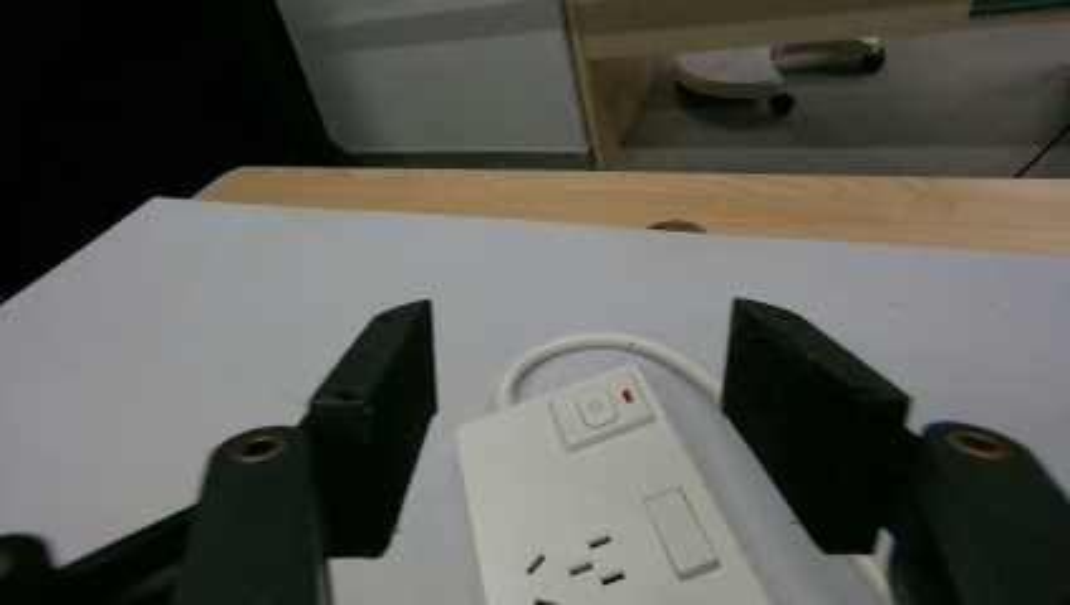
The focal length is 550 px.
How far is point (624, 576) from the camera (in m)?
0.177
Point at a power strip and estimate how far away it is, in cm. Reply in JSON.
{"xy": [606, 530], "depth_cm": 18.9}
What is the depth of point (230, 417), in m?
0.311
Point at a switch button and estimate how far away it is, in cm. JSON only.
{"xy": [604, 409], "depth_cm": 22.2}
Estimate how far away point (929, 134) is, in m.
1.323
